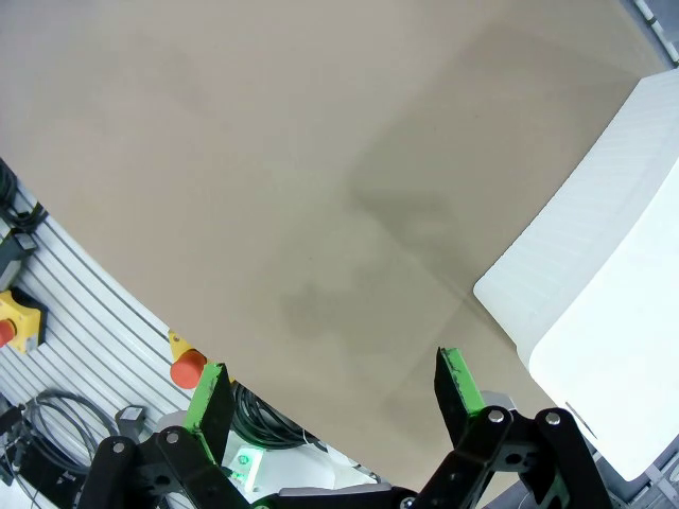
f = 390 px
(1) Work out whether point (x=526, y=333) or point (x=474, y=232) is the more distant one.
Solution: point (x=474, y=232)
(2) So how far away from us is point (x=629, y=363) in this picture (centimetres)?
Solution: approximately 28.9 cm
(3) Could you estimate how far point (x=133, y=17) is from the camera (centimetres)?
Solution: approximately 30.5 cm
(4) If I drew a straight line from point (x=133, y=17) to point (x=474, y=232), how long would it be (centimetres)?
Solution: approximately 40.0 cm
